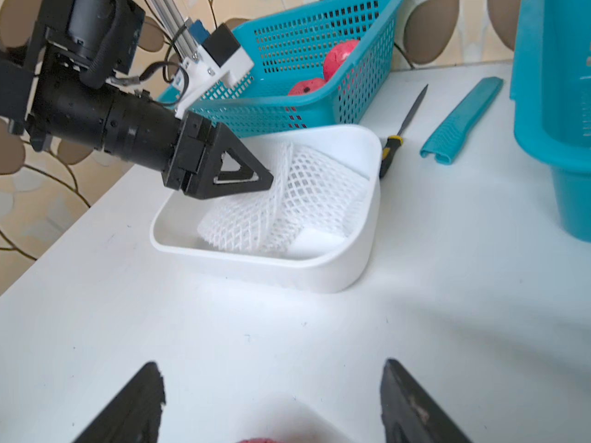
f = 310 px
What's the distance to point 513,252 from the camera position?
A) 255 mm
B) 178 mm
A) 255 mm

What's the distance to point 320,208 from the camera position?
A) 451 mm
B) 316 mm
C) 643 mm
B) 316 mm

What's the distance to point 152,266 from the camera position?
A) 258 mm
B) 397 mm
B) 397 mm

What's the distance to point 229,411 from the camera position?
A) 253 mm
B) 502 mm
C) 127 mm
A) 253 mm

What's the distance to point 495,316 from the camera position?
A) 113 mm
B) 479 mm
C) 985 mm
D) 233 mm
D) 233 mm

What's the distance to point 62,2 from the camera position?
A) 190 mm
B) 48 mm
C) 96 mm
A) 190 mm

